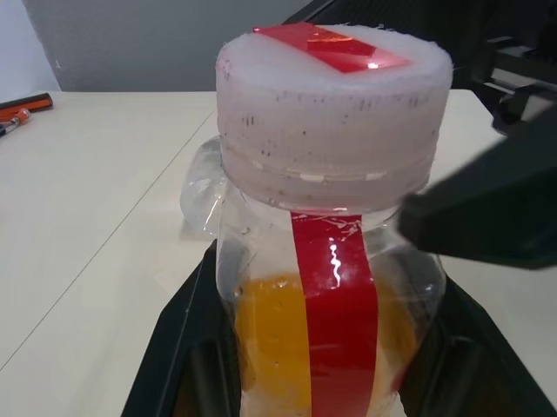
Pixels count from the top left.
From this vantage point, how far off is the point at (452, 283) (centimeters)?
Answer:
7.1 cm.
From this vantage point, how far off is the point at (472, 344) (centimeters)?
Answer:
6.1 cm.
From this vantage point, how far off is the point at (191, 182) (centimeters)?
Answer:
26.3 cm.
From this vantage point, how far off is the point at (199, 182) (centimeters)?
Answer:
26.0 cm.
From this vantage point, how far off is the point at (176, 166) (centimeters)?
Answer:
39.6 cm.
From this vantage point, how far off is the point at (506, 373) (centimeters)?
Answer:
5.7 cm.
